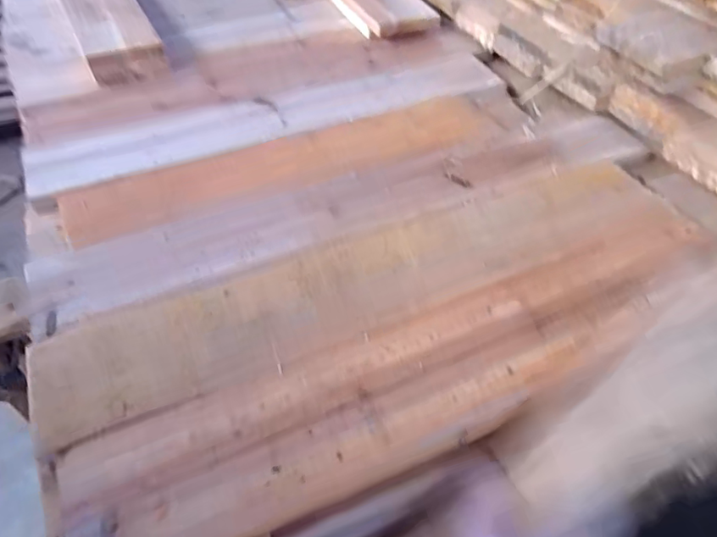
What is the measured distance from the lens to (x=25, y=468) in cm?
134.9

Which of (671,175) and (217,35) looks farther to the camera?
(217,35)

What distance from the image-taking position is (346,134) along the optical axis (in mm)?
523

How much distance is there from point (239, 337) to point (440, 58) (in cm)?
43.9

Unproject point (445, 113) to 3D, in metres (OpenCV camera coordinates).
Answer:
(0.091, -0.162, 0.563)

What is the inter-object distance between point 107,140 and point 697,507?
143.0cm

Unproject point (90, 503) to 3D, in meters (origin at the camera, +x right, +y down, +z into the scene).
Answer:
(-0.143, 0.125, 0.287)

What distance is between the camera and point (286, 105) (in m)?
0.561

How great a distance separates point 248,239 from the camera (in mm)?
423

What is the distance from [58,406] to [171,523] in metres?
0.107

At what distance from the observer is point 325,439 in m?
0.314

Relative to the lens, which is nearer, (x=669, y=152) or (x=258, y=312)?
(x=258, y=312)

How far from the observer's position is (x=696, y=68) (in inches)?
17.55

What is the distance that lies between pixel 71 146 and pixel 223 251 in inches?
8.35

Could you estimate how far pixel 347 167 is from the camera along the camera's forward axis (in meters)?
0.486

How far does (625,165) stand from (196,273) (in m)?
0.403

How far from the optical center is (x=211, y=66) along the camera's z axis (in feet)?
1.968

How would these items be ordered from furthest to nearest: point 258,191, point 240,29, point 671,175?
point 240,29, point 671,175, point 258,191

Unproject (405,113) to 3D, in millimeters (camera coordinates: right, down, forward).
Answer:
(48, -159, 554)

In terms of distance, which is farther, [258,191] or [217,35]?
[217,35]

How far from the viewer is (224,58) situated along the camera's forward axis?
61.8cm

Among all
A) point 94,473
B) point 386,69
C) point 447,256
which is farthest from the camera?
point 386,69
